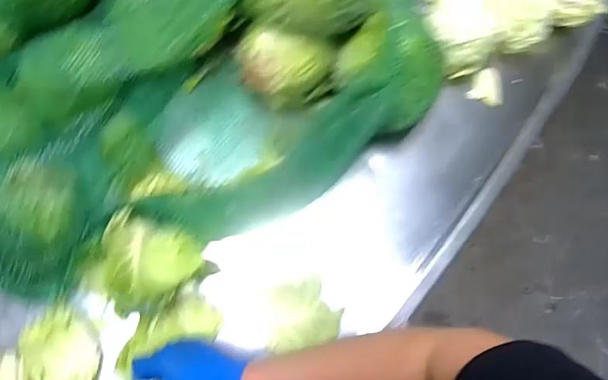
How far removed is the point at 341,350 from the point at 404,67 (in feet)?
1.132

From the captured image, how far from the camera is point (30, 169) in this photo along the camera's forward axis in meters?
0.483

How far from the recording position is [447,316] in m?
1.481

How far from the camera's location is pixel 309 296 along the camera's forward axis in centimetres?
61.5

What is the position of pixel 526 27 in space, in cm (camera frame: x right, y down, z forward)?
(34.2, -26.2, 64.9)

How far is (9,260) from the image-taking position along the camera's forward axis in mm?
480

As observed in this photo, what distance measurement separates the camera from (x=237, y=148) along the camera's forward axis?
0.657m

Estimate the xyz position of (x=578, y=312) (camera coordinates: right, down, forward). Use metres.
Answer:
(1.013, 0.417, 1.489)

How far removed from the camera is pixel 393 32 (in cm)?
57.4

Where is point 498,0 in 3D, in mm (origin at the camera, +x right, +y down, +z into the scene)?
(303, -306, 659)

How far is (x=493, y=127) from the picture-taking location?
715 millimetres

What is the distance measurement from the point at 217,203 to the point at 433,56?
0.331 m

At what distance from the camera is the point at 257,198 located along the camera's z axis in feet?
1.940

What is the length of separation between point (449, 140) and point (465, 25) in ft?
0.586

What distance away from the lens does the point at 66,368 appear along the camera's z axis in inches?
22.47
